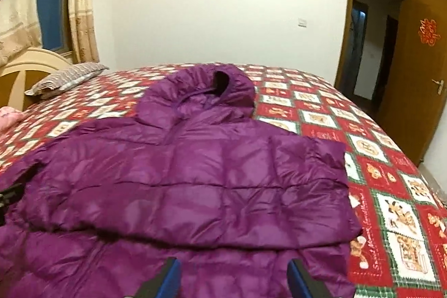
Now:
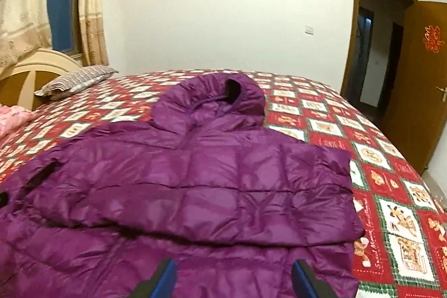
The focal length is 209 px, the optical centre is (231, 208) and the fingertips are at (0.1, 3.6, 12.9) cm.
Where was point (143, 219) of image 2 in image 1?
[121, 222]
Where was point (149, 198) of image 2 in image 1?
[129, 199]
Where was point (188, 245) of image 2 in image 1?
[168, 249]
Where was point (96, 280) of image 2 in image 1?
[75, 286]
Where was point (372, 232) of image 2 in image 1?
[369, 230]
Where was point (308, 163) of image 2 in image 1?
[299, 156]
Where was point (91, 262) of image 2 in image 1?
[69, 268]
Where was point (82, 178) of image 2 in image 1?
[63, 179]
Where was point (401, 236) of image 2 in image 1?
[400, 233]
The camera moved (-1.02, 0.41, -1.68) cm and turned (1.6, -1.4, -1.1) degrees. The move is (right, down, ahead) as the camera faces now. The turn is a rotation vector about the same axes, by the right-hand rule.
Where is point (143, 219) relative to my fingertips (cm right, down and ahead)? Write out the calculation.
In image 1: (121, 222)
Lens distortion: too large to triangulate
Estimated depth ~ 18.5 cm
Right of the camera ~ -8.3 cm
Down from the camera ~ 1.1 cm
Offset = (right, down, depth) - fingertips = (-8.3, 1.1, 18.5) - (0.1, 3.6, 12.9) = (-8.4, -2.5, 5.6) cm
Is that point where the fingertips would close? no
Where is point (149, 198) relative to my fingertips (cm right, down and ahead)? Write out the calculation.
In image 1: (129, 199)
Lens distortion: too large to triangulate
Estimated depth ~ 20.2 cm
Right of the camera ~ -8.4 cm
Down from the camera ~ -1.0 cm
Offset = (right, down, depth) - fingertips = (-8.4, -1.0, 20.2) - (0.1, 3.6, 12.9) = (-8.5, -4.6, 7.3) cm
Is that point where the fingertips would close? no
